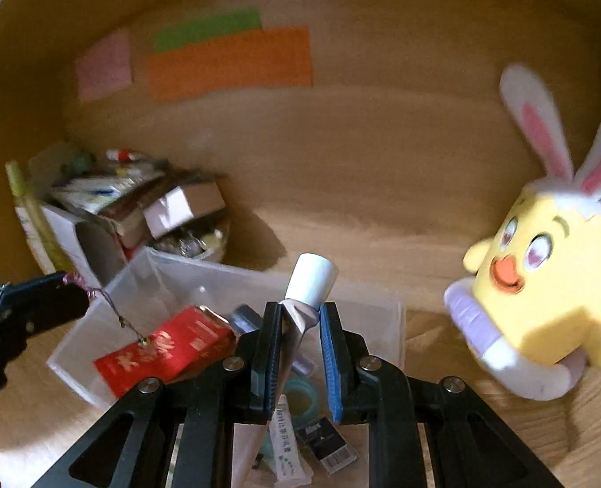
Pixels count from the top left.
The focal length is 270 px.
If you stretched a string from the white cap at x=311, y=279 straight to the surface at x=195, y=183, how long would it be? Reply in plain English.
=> approx 22.5 cm
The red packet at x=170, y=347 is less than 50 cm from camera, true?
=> Yes
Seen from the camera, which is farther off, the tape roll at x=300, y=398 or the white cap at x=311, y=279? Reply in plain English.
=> The tape roll is the farther one.
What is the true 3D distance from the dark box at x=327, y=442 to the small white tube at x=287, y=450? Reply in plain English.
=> roughly 3.7 cm
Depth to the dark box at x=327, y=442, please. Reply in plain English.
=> I'd say 16.7 cm.
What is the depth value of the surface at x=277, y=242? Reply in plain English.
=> It's roughly 35.5 cm from the lens.
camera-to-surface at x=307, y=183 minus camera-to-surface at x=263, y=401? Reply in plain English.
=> It's 22.9 cm farther away.
